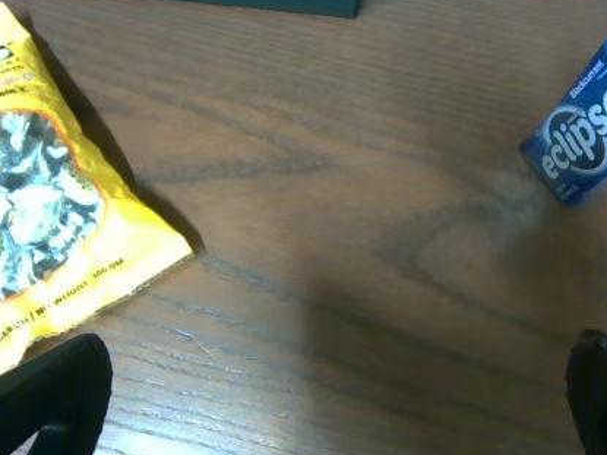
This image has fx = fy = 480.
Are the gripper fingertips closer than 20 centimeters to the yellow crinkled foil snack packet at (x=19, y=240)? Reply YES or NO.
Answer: YES.
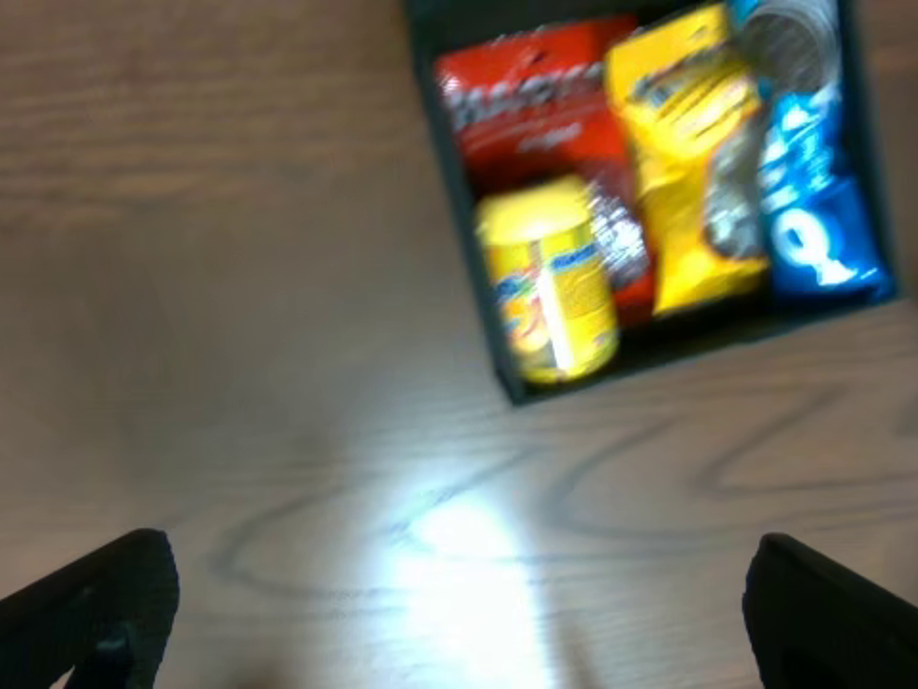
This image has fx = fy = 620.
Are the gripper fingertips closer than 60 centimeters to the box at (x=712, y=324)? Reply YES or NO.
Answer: YES.
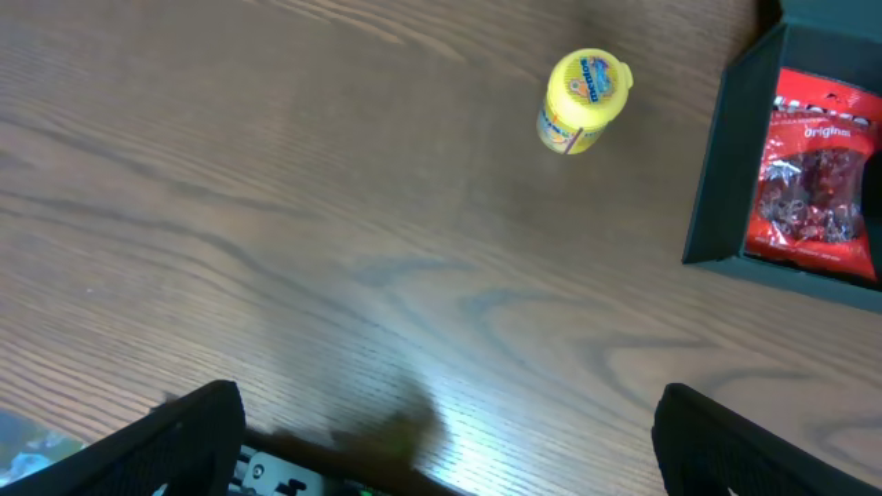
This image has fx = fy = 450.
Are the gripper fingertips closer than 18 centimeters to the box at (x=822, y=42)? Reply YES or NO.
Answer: NO.
